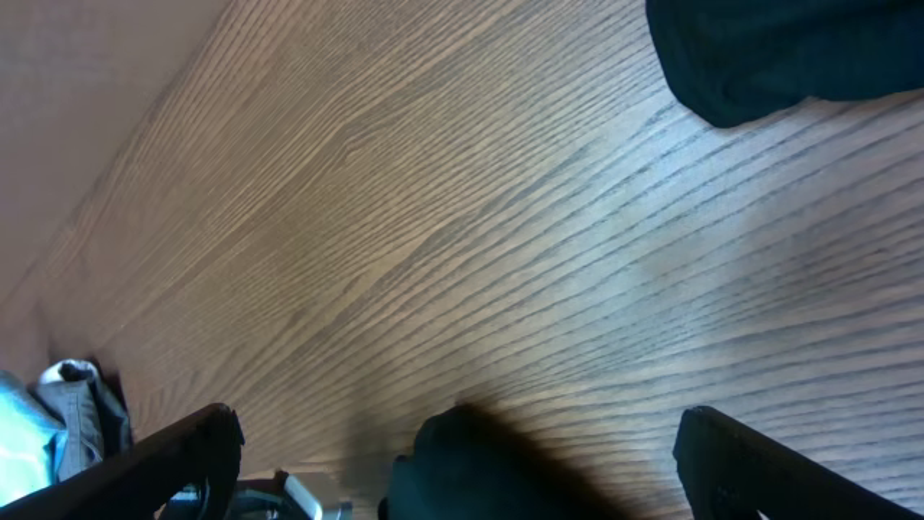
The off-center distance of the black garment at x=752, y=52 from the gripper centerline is 12 centimetres to the right.
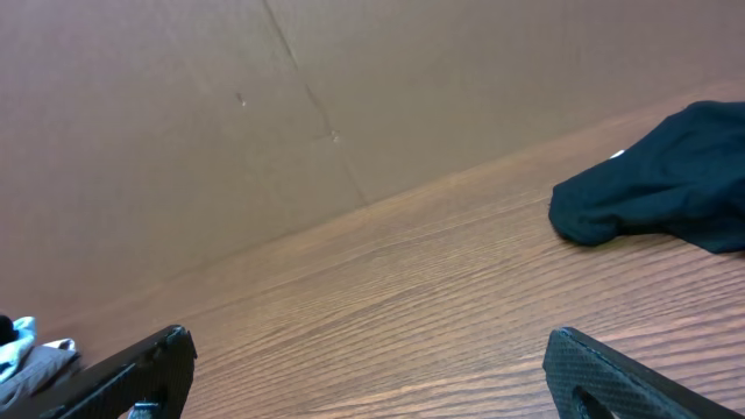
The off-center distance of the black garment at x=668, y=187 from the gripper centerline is 27 centimetres to the right.
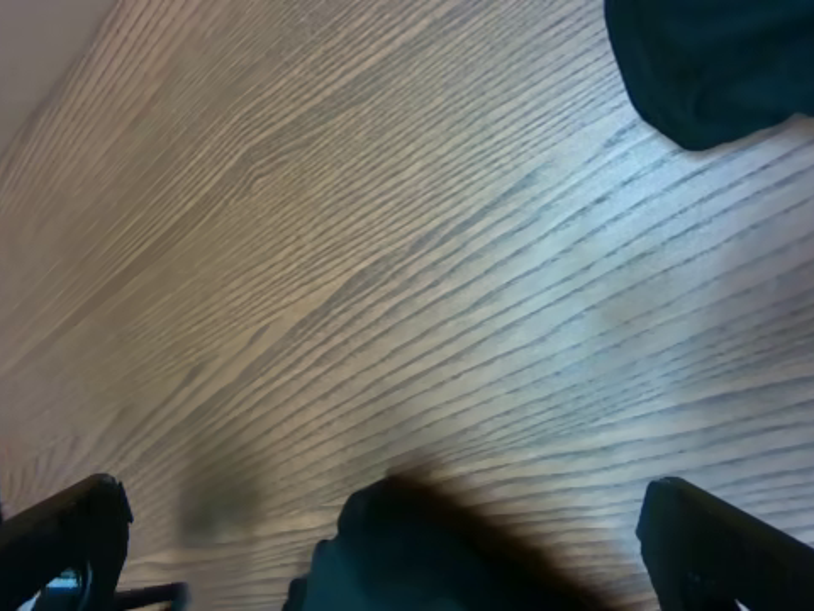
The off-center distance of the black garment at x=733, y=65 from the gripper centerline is 12 centimetres to the right.
